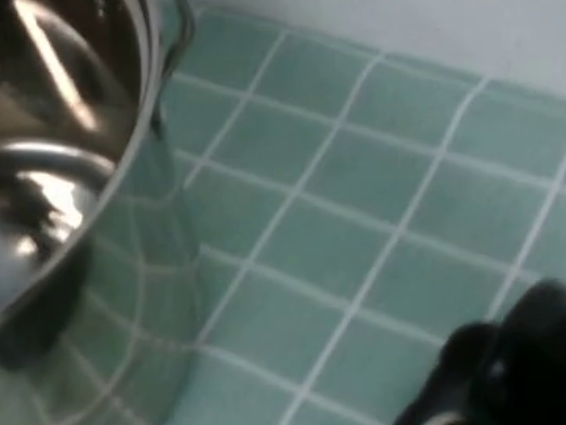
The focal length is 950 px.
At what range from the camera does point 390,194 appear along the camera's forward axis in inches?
15.72

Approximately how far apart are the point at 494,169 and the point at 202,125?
0.436 ft

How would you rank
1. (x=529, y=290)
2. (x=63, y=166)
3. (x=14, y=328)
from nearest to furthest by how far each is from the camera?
(x=14, y=328) < (x=529, y=290) < (x=63, y=166)

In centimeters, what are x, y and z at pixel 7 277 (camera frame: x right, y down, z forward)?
(-11.5, 2.7, 39.2)

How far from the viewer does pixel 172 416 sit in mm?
348

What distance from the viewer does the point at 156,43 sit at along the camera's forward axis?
27.8 centimetres

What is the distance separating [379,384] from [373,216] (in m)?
0.078

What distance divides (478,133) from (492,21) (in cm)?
4.9

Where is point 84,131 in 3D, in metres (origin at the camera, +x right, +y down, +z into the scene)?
(-0.084, -0.034, 0.403)

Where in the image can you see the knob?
[551, 348]

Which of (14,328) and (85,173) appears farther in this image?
(85,173)

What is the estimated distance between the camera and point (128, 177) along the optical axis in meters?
0.252

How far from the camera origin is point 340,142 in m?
0.421

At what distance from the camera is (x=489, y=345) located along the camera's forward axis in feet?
1.098

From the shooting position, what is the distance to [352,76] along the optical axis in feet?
1.457

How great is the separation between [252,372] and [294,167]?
102 millimetres

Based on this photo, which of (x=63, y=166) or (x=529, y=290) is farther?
(x=63, y=166)

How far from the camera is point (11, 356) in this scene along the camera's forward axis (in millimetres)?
242
